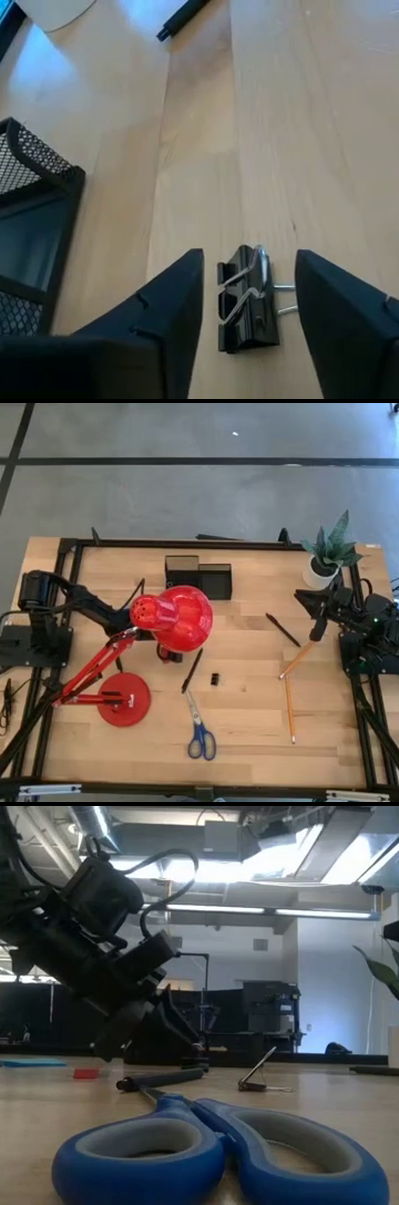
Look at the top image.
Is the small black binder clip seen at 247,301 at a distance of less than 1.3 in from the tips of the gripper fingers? Yes.
